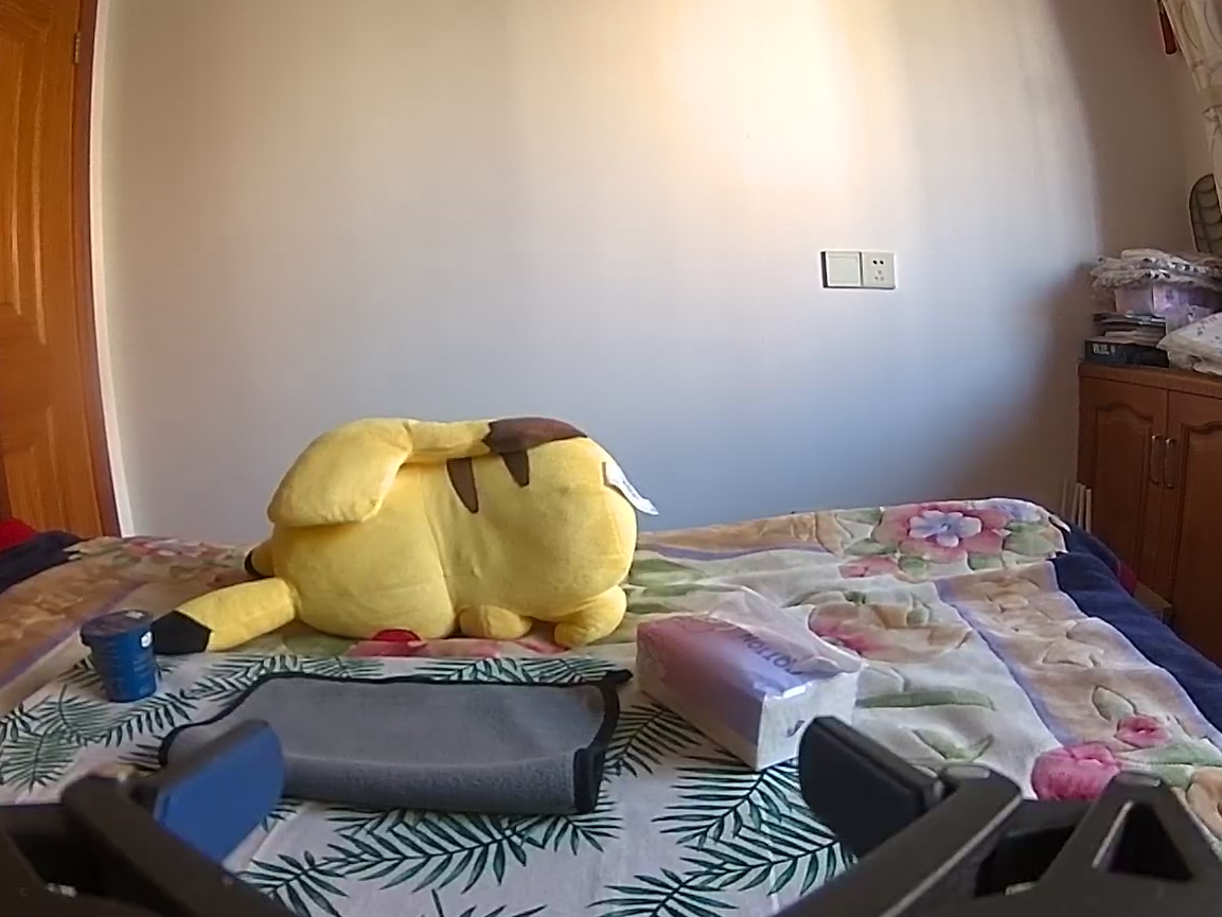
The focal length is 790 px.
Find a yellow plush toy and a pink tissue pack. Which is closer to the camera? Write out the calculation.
Yellow plush toy: pixel (478, 527), depth: about 75.5 cm
Pink tissue pack: pixel (743, 670), depth: about 47.7 cm
Compare the depths: 47.7 < 75.5
Answer: pink tissue pack
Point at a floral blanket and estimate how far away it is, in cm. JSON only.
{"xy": [985, 660], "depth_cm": 61.2}
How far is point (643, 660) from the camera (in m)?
0.58
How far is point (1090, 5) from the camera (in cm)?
125.2
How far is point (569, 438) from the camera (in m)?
0.78
